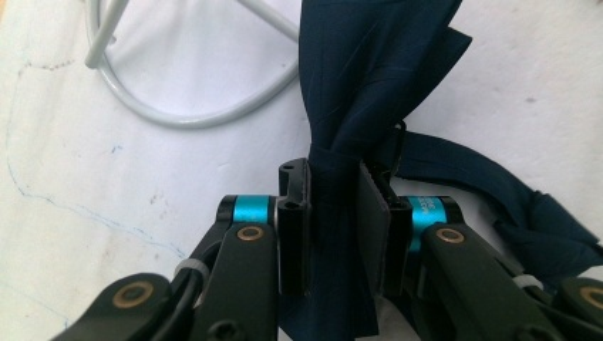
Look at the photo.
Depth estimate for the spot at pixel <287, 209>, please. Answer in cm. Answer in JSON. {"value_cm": 7.3}
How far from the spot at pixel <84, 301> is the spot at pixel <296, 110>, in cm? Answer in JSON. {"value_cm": 14.2}
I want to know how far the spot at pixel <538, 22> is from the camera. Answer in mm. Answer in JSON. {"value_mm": 101}
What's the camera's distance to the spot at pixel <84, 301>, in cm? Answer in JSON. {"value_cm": 15.2}
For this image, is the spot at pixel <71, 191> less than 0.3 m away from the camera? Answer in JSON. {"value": true}
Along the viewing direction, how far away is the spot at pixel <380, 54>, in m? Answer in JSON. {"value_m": 0.078}
